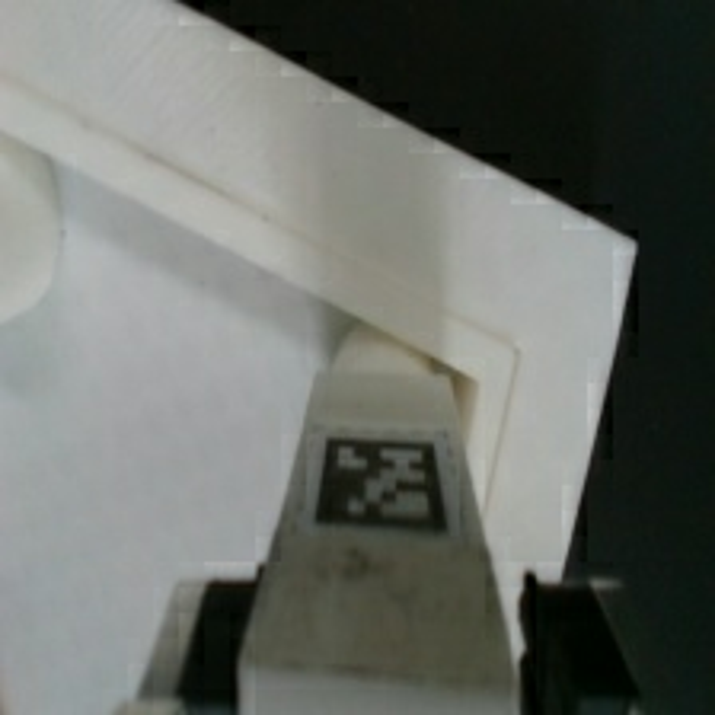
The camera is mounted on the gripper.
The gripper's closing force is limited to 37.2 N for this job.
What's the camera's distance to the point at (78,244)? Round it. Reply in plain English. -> 15cm or so.
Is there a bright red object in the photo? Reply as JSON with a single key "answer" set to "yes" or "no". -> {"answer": "no"}
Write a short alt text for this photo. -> Gripper holding a tagged white part
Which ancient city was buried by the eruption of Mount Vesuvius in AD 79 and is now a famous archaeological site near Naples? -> The city was Pompeii.
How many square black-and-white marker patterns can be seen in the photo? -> There is one marker pattern visible.
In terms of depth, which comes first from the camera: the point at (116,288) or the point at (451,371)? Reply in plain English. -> The nearer one is the point at (451,371).
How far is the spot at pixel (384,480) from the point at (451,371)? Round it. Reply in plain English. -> Around 5cm, point to point.
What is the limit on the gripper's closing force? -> The closing force is limited to 37.2 N.
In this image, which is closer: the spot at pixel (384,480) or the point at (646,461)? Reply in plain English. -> The spot at pixel (384,480) is closest.
